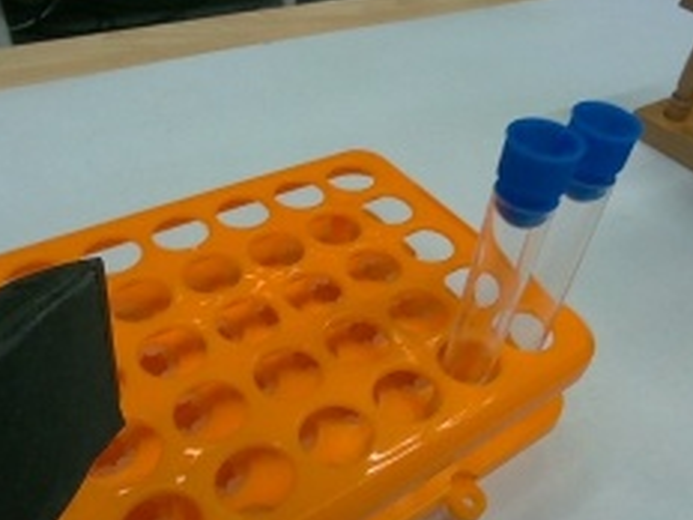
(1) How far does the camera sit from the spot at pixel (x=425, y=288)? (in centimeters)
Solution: The spot at pixel (x=425, y=288) sits about 20.2 centimeters away.
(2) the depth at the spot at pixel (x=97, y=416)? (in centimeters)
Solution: Depth: 8.3 centimeters.
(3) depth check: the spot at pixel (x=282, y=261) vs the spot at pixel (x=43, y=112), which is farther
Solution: I'd go with the spot at pixel (x=43, y=112).
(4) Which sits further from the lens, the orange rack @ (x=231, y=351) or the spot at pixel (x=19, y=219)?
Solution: That's the spot at pixel (x=19, y=219).
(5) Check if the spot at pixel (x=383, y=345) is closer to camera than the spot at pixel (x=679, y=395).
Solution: yep
